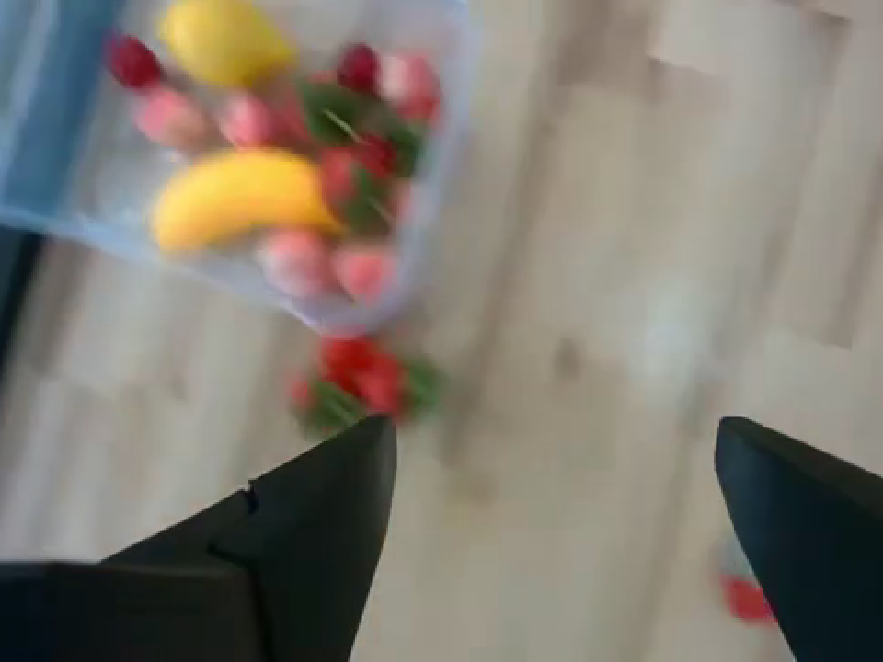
Which way should the lemon slide to get farther from the centre of the photo, right or left?
Left
Nudging the banana sideways with fingers on its left side in the camera's view: away from the gripper or toward the gripper?
Toward the gripper
With y growing downward, would a filter keeping objects whose y is smaller than the y of the banana keep the lemon?
Yes
To keep a napkin apart from the lemon, which side of the photo, left or right, should it be placed on?
Right
If this image were spun half a turn, would the gripper appear left of the banana?
Yes
